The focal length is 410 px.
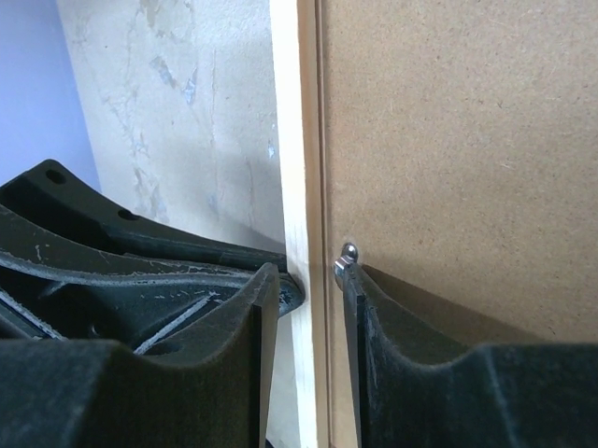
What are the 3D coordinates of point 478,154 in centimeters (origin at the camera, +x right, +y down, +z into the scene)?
(4.9, -1.9, 10.8)

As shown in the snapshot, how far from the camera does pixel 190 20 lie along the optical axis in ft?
0.73

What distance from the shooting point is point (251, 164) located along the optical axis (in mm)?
210

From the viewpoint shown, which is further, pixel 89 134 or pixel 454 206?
pixel 89 134

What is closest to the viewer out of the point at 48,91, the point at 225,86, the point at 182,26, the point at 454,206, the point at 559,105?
the point at 559,105

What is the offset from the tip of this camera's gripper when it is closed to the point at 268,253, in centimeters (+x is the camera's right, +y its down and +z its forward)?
(-1.7, -0.5, 2.7)

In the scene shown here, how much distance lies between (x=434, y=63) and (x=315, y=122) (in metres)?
0.05

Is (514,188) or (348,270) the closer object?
(514,188)

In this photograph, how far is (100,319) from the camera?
0.539 ft

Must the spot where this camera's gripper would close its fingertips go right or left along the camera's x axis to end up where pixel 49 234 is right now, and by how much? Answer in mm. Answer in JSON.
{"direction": "left", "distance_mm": 97}

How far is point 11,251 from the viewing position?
5.48 inches

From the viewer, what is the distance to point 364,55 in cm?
12.4

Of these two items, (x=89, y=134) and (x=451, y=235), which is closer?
(x=451, y=235)

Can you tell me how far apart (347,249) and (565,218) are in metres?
0.08

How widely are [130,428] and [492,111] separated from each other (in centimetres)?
10.3

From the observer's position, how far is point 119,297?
158 millimetres

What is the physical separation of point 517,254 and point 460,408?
3.14 inches

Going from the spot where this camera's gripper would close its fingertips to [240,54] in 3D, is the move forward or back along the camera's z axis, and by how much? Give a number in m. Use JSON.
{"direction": "forward", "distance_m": 0.042}

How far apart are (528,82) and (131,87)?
314mm

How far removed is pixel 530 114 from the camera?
0.10m

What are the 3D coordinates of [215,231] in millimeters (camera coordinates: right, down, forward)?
(-55, 5, 272)

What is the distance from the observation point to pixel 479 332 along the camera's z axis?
122 mm

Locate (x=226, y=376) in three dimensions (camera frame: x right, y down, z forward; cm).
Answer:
(-1.1, 2.4, 6.4)

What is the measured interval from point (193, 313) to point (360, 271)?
0.236 ft

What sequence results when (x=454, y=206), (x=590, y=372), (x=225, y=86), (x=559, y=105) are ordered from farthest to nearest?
(x=225, y=86) → (x=454, y=206) → (x=559, y=105) → (x=590, y=372)

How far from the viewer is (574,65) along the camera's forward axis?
85 millimetres

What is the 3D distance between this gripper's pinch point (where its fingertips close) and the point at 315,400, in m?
0.08
